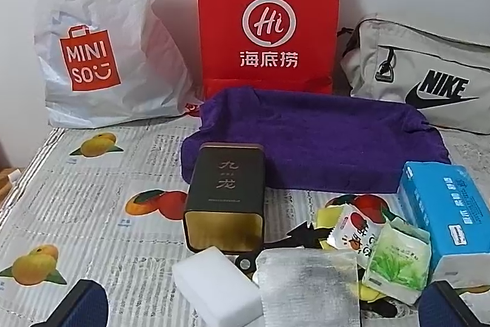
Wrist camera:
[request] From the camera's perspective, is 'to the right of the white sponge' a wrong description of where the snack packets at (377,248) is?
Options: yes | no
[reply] no
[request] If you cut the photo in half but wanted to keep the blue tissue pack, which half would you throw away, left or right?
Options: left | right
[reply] left
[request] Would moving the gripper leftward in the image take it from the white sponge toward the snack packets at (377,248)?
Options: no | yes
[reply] no
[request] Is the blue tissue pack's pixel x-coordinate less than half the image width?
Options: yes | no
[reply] no
